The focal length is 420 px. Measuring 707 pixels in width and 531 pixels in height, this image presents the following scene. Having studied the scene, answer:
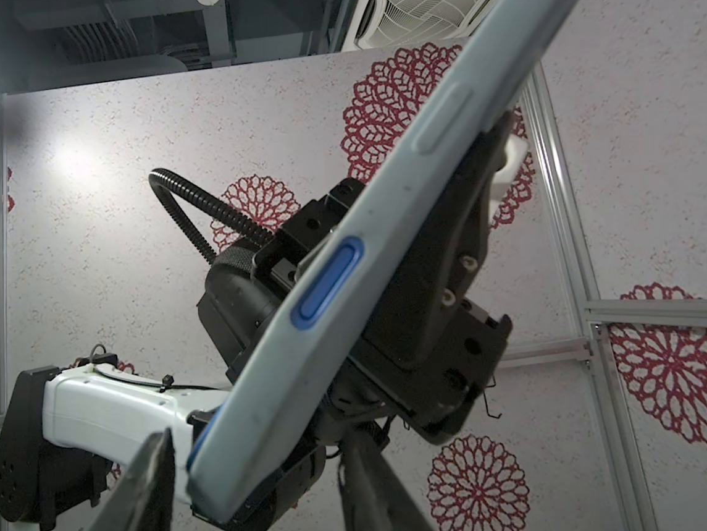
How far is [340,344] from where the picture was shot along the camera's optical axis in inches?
3.65

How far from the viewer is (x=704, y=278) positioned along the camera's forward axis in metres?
0.669

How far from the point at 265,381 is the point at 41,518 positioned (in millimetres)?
394

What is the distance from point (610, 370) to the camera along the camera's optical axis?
32.83 inches

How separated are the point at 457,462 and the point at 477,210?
0.723 metres

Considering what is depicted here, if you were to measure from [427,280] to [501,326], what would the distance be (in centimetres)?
6.8

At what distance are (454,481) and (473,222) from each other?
0.726 meters

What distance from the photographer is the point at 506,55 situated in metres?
0.097

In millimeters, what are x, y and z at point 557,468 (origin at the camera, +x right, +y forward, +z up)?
(326, 833, -313)

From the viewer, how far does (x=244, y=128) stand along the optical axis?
748 millimetres

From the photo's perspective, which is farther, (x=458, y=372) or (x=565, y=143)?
(x=565, y=143)

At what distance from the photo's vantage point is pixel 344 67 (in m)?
0.804

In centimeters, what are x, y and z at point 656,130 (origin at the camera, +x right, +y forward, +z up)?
(41.7, 68.6, 18.7)

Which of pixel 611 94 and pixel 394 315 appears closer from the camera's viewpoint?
pixel 394 315

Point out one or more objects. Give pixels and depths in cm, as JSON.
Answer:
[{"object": "light blue phone case", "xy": [376, 255], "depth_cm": 9.2}]

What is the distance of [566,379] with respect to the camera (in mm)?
849

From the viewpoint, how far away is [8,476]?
33.0cm

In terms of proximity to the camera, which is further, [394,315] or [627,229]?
[627,229]
